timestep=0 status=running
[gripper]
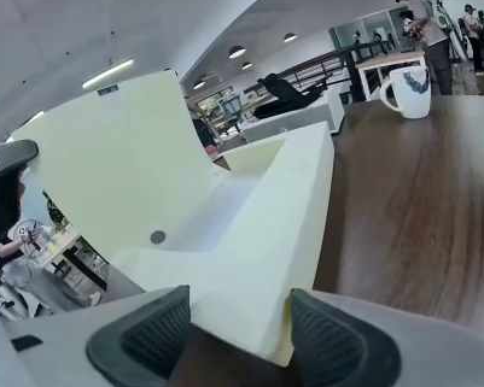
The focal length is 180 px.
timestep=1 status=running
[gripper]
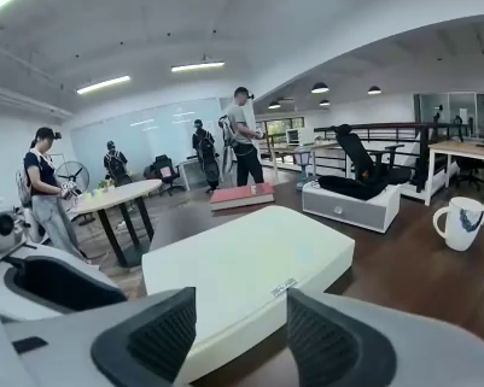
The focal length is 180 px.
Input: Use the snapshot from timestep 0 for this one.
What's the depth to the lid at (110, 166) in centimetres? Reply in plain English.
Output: The z-distance from the camera to the lid at (110, 166) is 23 cm.
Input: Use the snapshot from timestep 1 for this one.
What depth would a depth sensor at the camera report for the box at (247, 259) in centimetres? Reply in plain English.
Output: By my estimate, the box at (247, 259) is 28 cm from the camera.
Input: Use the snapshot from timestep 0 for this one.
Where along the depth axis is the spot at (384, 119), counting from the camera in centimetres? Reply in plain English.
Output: The spot at (384, 119) has a depth from the camera of 31 cm.
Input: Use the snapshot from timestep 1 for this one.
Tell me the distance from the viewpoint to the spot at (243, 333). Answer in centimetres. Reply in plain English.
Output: The spot at (243, 333) is at a depth of 18 cm.
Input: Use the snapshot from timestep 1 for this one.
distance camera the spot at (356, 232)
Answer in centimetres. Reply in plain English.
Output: Seen from the camera, the spot at (356, 232) lies at a depth of 39 cm.
